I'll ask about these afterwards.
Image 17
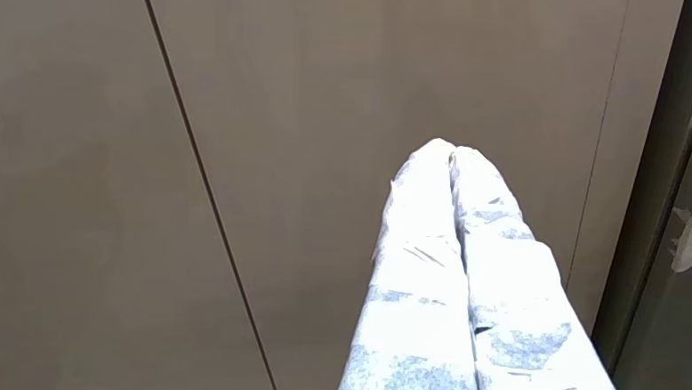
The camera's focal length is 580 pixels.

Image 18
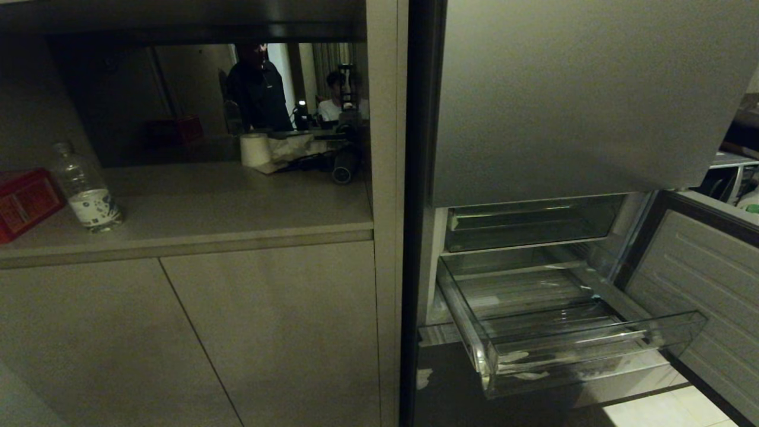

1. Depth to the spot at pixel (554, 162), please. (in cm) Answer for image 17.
Roughly 67.5 cm.
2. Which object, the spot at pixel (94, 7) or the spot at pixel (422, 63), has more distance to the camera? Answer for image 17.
Farther: the spot at pixel (422, 63)
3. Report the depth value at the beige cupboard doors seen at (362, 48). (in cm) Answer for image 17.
About 55.0 cm.
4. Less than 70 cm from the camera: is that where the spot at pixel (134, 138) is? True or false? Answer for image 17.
true
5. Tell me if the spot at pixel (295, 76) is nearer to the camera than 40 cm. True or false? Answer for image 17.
false
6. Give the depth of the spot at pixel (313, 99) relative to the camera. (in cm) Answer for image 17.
57.7 cm from the camera.
